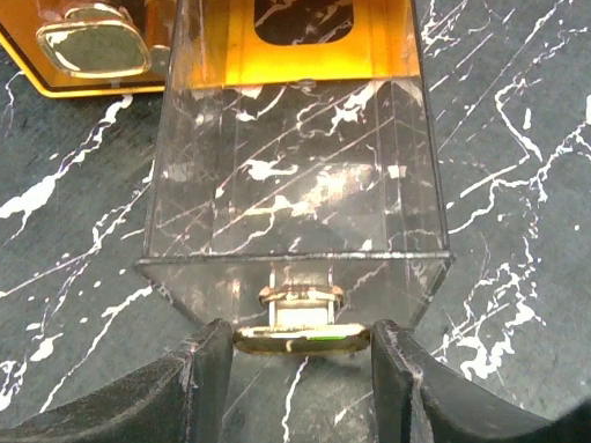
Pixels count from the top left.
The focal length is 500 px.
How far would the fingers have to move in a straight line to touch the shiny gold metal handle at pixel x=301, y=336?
0.009 m
